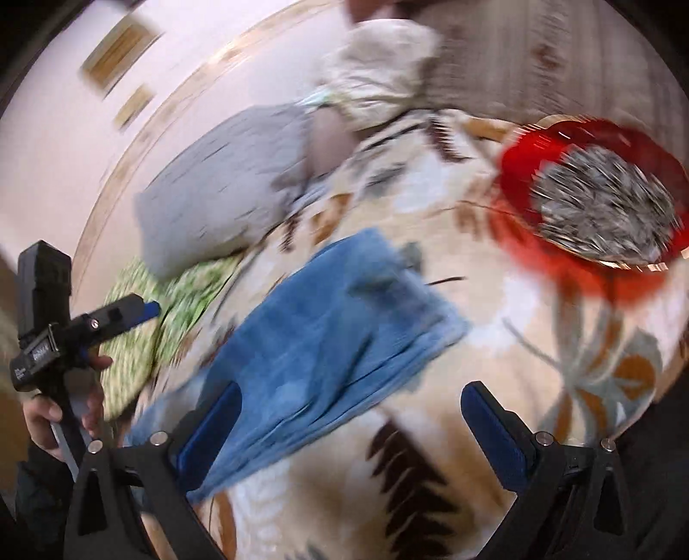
Operator: I'd like the distance from the camera to the surface at (552, 174). Give it in cm. Number only.
Robot: 17.9
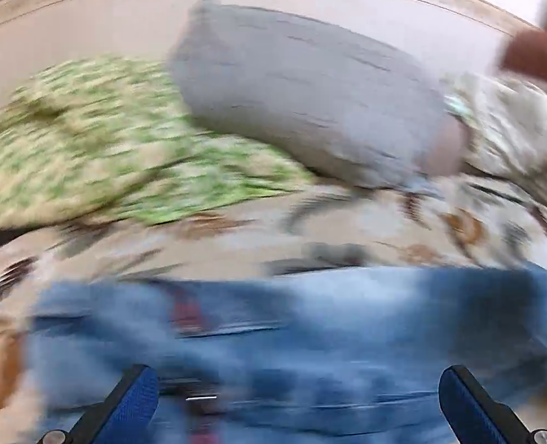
Operator: I'd like the distance from the camera to the surface at (211, 187). Give it in cm. Number only.
Robot: 54.0
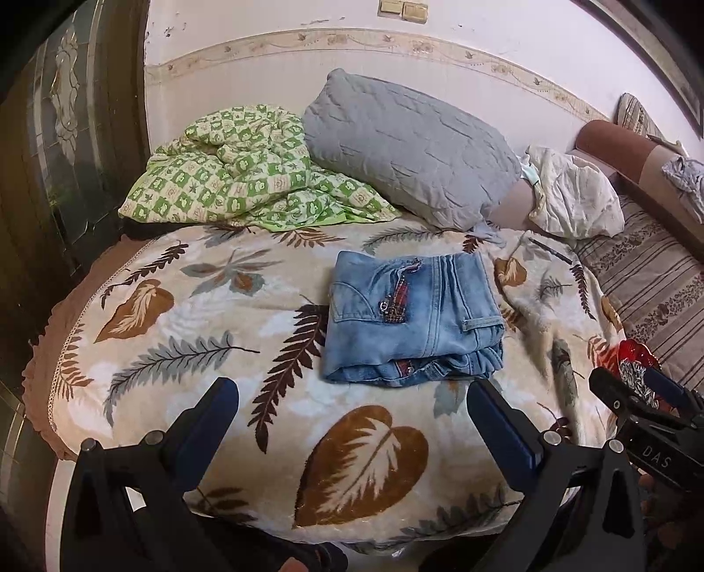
Operator: I'd like the distance from the camera to the surface at (267, 353). Give it in cm. Number only.
Robot: 31.4
